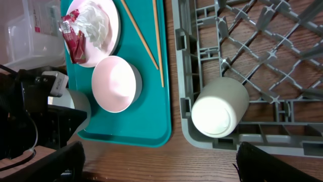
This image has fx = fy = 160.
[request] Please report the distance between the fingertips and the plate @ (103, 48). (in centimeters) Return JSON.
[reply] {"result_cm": 36.0}
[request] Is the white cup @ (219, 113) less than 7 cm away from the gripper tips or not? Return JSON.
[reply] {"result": false}
